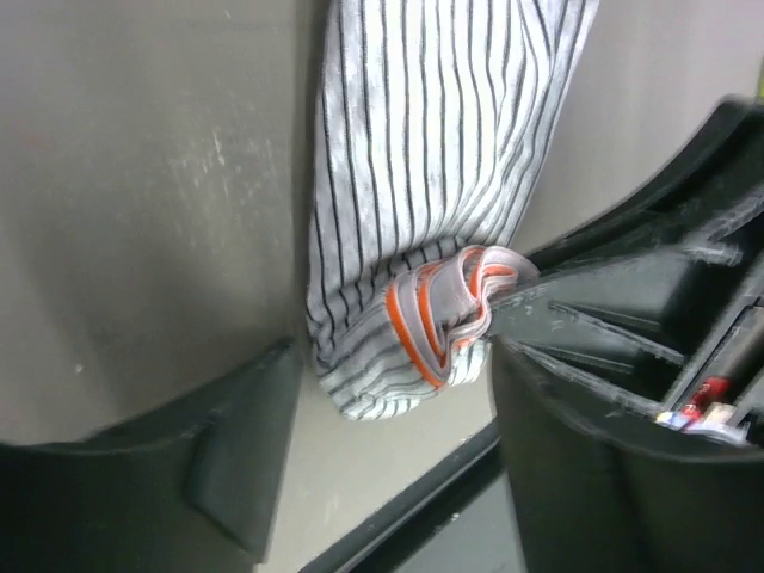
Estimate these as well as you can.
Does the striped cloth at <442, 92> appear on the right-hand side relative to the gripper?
Yep.
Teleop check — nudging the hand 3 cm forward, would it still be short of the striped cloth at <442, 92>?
Yep.
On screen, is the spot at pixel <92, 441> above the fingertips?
Nope.
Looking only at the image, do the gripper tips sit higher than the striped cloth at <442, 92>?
Nope.
